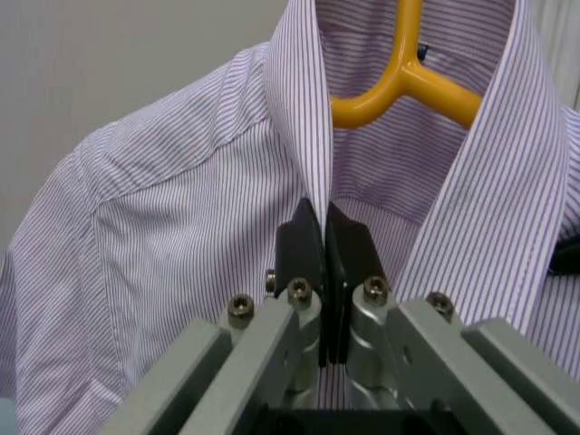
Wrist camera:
What's the distance to the surface at 257,33 from the camera position?
roughly 458 millimetres

